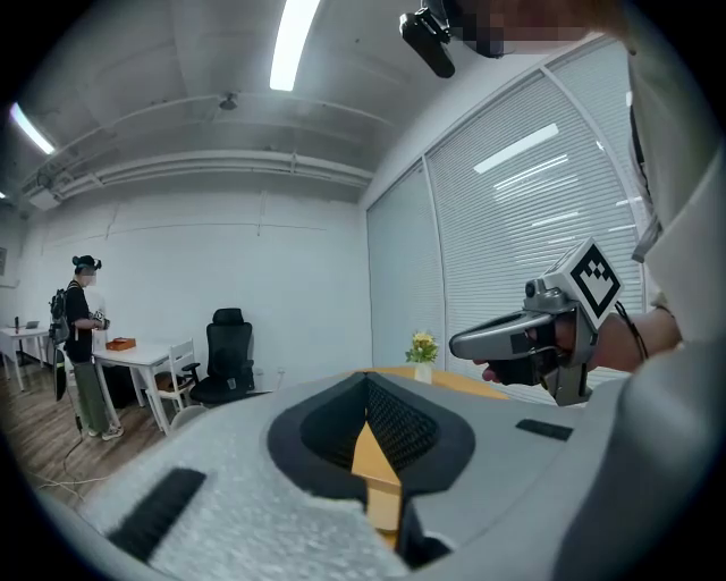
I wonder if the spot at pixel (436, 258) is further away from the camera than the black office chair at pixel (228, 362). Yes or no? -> no
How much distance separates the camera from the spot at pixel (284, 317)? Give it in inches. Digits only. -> 78.0
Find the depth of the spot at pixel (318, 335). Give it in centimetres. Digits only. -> 210.6
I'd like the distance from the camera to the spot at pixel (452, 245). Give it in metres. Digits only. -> 1.112
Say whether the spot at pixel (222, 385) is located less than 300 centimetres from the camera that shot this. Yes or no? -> yes
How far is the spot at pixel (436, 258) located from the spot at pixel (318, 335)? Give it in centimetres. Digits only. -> 165.1
